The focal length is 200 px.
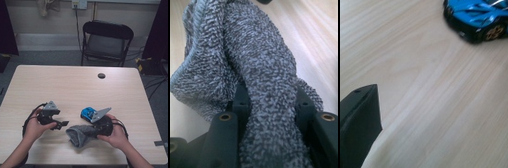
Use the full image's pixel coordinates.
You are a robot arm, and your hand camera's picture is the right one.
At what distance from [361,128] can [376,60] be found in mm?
94

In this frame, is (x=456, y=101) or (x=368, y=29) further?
(x=368, y=29)

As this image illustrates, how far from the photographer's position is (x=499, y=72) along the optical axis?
0.166m

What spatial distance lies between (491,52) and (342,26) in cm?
13.4

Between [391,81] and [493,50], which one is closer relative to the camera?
[391,81]

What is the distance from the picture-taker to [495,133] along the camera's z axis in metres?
0.138

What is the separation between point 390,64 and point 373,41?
2.8 cm

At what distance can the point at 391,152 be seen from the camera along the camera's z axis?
126 mm

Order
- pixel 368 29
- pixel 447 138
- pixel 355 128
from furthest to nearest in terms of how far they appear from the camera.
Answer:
pixel 368 29, pixel 447 138, pixel 355 128

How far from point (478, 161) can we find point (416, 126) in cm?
4.6

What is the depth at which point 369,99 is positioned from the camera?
0.084m

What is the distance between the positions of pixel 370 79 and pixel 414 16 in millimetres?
80

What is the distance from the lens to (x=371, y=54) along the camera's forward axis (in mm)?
165

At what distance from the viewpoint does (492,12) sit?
0.561 ft

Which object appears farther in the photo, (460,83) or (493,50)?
(493,50)

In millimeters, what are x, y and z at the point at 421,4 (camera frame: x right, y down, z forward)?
(-2, -81, 202)

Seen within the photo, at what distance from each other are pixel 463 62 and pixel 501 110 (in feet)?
0.165

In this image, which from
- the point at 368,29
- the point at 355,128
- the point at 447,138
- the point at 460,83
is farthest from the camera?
the point at 368,29

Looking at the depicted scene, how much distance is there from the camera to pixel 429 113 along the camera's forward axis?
14.2 cm

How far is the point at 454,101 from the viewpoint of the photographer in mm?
149

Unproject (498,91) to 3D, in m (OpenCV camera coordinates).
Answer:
(0.059, 0.006, 0.156)

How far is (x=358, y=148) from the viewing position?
0.074 meters

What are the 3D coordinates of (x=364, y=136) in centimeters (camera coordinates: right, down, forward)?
(-2.3, 2.0, 7.8)
